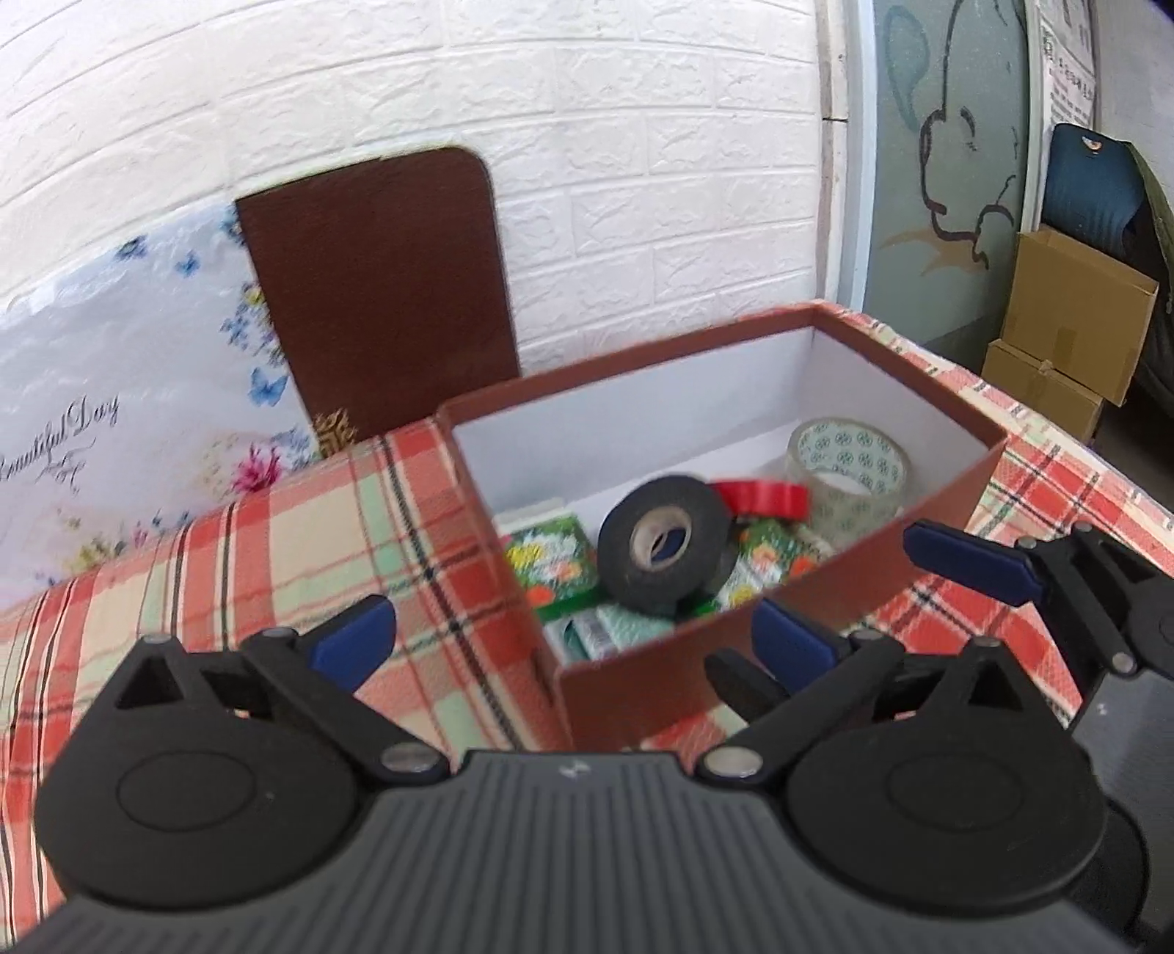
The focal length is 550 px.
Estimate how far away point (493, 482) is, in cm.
32.3
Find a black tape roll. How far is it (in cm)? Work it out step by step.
Position in the image: (666, 548)
Edges: (604, 585), (728, 510)
Span in pixels = √((728 - 604)² + (585 - 510)²) = 145 px
Physical span ≈ 7.4 cm
Distance from the camera = focal length × physical span / span in pixels = 550 × 7.4 / 145 = 28.1 cm
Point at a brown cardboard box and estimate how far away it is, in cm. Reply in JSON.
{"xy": [1029, 379], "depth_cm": 88.7}
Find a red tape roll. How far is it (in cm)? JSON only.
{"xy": [764, 498], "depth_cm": 27.6}
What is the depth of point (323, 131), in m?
0.331
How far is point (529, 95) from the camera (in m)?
0.391
